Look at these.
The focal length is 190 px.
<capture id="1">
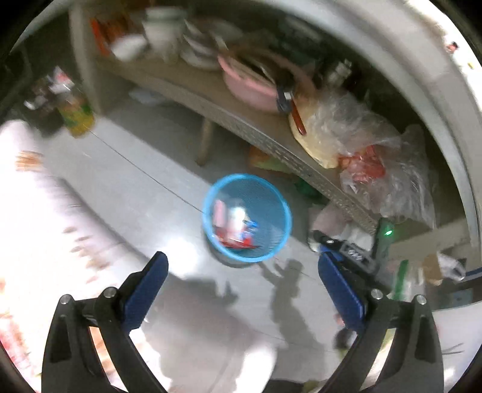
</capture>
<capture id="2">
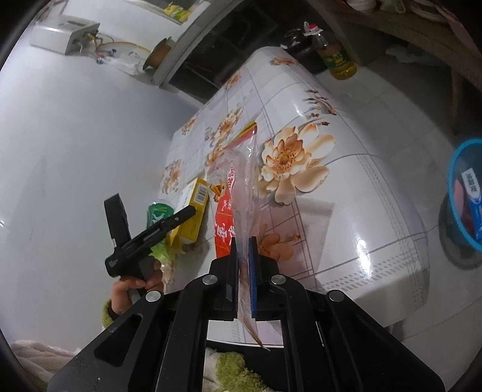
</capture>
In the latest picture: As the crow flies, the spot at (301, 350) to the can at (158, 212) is 0.42 m.
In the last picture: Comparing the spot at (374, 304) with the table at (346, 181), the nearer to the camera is the spot at (374, 304).
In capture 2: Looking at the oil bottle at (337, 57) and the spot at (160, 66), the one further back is the spot at (160, 66).
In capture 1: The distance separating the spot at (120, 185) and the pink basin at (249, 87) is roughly 0.60 m.
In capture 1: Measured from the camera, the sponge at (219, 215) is 0.60 m away.
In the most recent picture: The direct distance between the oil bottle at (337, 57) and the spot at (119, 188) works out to 1.16 m.
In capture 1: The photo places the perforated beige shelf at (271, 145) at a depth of 0.45 m.
